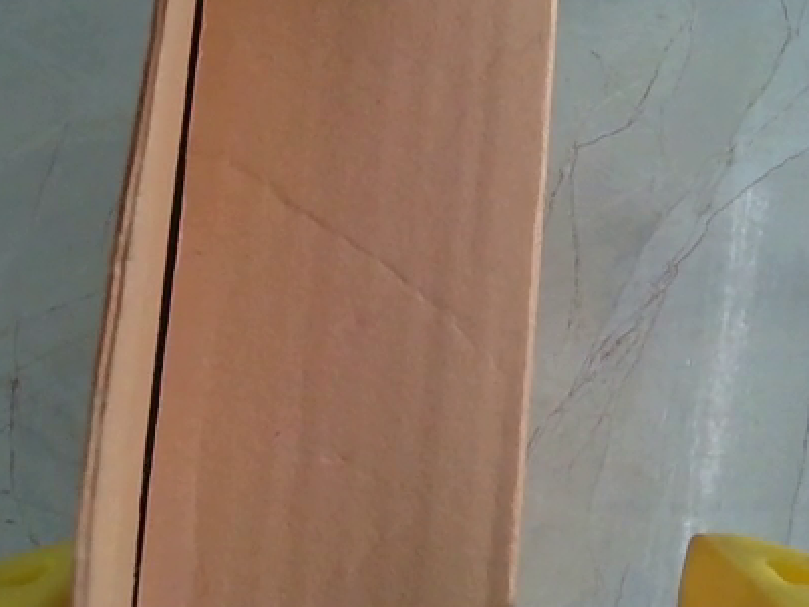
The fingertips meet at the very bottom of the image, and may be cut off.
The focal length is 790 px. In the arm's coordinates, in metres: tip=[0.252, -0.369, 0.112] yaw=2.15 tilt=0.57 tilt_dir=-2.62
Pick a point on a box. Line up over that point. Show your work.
Box: at (306, 441)
Spot straight below the gripper: (407, 580)
Gap right in the image ~ -0.010 m
Gap up in the image ~ 0.017 m
Image right, in the arm's axes = (cos(yaw), sin(yaw)) = (cos(2.15), sin(2.15)) = (-0.547, 0.837)
Image up, in the arm's axes = (-sin(yaw), cos(yaw)) = (-0.837, -0.547)
Move = gap right * image right + gap up * image up = -0.010 * (-0.547, 0.837) + 0.017 * (-0.837, -0.547) = (-0.009, -0.018) m
Goal = tip + move = (0.252, -0.369) + (-0.009, -0.018) = (0.243, -0.387) m
Distance to move = sqrt((-0.009)**2 + (-0.018)**2) = 0.02012 m
Lined up to begin with (within 0.02 m)? 0.02012 >= 0.02, so no
